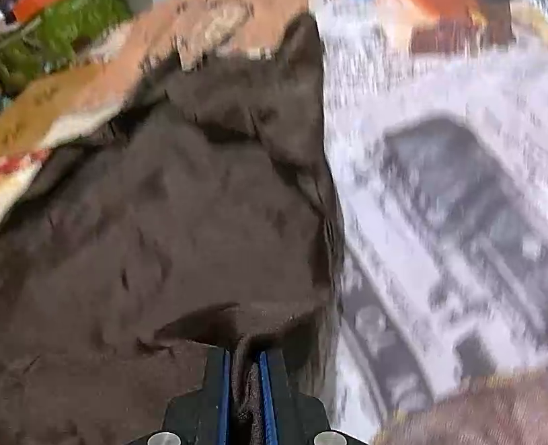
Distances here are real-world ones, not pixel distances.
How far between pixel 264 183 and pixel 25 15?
63.18 inches

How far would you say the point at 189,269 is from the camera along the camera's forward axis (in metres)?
0.24

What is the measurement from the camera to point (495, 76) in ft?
0.90

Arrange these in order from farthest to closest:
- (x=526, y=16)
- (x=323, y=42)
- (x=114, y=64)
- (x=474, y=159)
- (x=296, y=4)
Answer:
(x=114, y=64), (x=296, y=4), (x=526, y=16), (x=323, y=42), (x=474, y=159)

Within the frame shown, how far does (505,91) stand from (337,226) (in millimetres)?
164

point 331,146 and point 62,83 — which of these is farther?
point 62,83

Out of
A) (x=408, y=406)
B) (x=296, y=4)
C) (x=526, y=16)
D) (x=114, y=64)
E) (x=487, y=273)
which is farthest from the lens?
(x=114, y=64)

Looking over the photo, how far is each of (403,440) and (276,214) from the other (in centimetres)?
14.6

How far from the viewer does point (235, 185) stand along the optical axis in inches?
10.88

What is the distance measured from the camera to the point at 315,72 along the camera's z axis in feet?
1.08

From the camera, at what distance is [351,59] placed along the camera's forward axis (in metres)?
0.35

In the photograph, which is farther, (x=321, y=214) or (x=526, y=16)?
(x=526, y=16)

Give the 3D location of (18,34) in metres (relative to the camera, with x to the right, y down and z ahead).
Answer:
(-1.025, -0.813, 1.353)

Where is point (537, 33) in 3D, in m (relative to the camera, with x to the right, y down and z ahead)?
(0.367, -0.268, 0.446)

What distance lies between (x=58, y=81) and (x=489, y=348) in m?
1.05

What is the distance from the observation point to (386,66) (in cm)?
33.0

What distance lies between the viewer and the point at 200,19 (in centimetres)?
67.9

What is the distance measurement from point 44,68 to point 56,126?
1184mm

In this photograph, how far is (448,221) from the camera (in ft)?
0.72

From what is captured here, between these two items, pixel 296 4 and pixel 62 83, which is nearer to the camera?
pixel 296 4

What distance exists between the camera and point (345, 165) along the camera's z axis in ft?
0.87

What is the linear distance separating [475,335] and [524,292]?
0.04 meters

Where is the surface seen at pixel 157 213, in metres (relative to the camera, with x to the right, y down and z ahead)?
(-0.080, -0.007, 0.280)
